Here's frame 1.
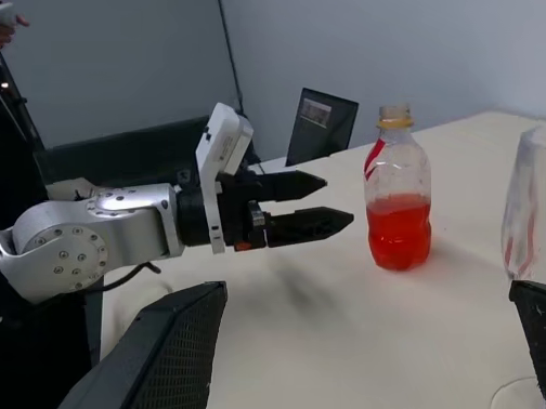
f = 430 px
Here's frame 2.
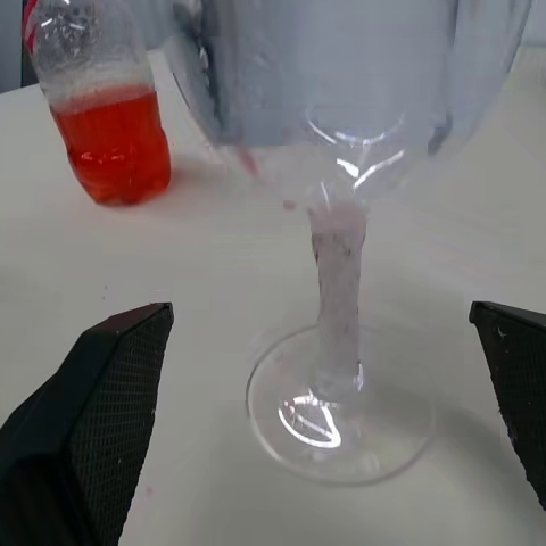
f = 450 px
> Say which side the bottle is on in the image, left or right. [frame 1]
Right.
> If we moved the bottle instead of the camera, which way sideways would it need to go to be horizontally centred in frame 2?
Right.
